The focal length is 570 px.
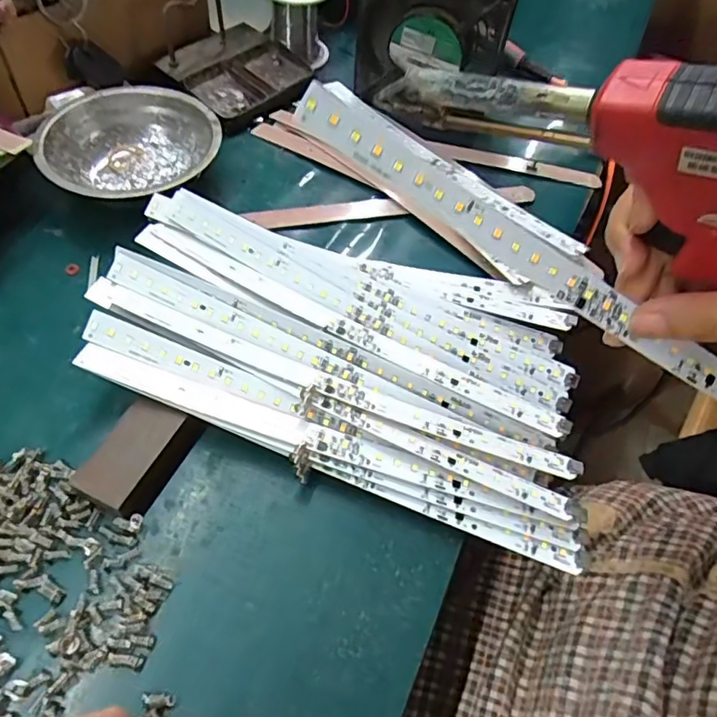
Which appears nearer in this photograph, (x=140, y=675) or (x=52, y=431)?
(x=140, y=675)

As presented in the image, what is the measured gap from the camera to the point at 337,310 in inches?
14.26

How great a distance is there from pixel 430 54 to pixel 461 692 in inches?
18.52

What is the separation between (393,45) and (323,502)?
0.378 metres

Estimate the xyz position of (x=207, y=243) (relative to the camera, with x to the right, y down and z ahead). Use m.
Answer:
(-0.099, -0.075, 0.370)

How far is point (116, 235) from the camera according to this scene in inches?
15.80

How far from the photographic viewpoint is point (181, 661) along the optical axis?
0.260 meters

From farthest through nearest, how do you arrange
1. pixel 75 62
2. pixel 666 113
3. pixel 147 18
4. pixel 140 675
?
pixel 147 18 > pixel 75 62 > pixel 140 675 > pixel 666 113

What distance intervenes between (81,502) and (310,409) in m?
0.128

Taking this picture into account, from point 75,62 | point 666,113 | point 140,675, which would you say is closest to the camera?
point 666,113

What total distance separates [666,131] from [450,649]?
31.9 centimetres

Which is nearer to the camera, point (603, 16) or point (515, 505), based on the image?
point (515, 505)

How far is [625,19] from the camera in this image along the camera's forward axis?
0.788 m

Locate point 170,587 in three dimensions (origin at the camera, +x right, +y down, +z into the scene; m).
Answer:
(-0.092, 0.112, 0.278)

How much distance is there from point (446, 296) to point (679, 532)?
0.201 m

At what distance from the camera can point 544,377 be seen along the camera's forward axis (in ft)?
1.196

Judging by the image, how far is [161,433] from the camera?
30.6 centimetres

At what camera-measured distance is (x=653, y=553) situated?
32.9 centimetres

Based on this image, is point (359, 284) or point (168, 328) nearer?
point (168, 328)

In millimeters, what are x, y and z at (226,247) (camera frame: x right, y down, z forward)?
(-86, -73, 370)

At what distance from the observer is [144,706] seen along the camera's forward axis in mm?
247

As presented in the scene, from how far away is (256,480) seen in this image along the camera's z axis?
12.36 inches

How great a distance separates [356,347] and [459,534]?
0.121 m
